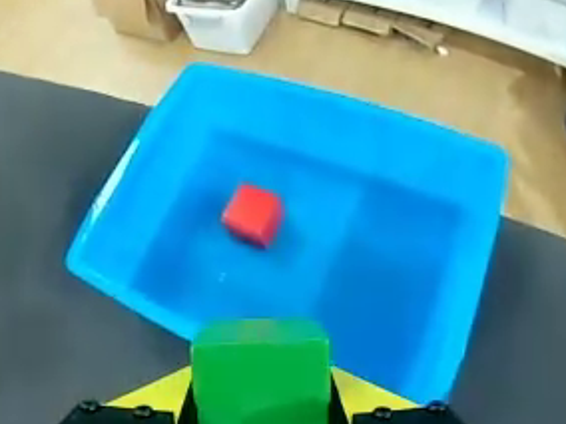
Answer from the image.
Operator: Compute the depth of the red cube located at <254, 215> in camera coordinates.
Robot: Approximately 26.8 centimeters
Operator: the depth at the green cube located at <262, 389>?
Robot: Approximately 9.6 centimeters
Operator: How far is the box located at <128, 257> away from the green cube located at <262, 389>?
Robot: Approximately 21.4 centimeters
Operator: Is the spot at pixel <561, 110> further back in the scene than the spot at pixel <315, 184>? True or false?
Robot: True
